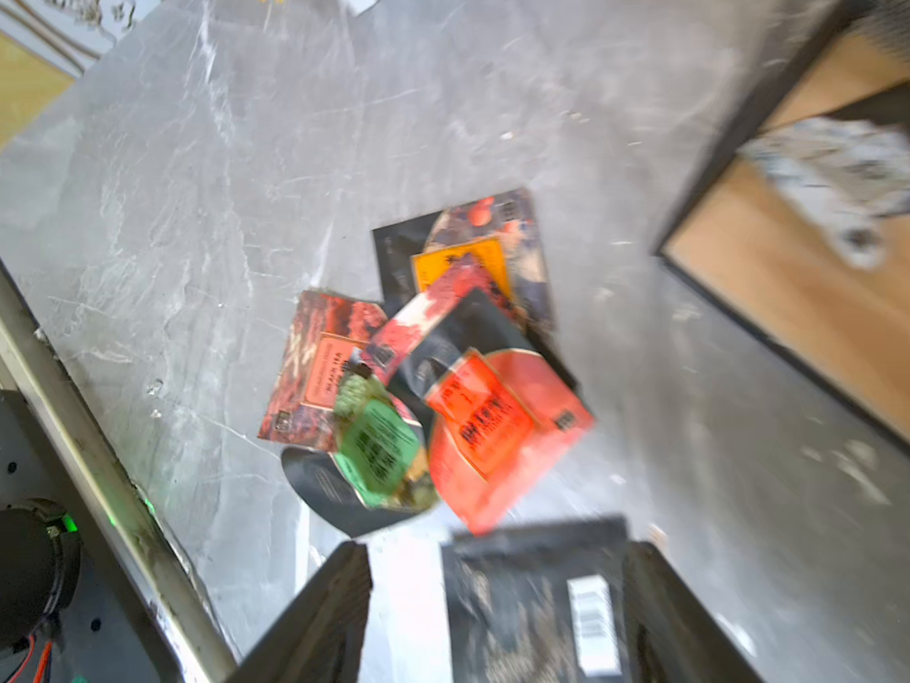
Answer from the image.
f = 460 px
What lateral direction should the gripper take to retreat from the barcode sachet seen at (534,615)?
left

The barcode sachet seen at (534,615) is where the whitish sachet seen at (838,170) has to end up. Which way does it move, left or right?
left

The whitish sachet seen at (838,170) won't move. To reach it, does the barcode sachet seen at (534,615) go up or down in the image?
up

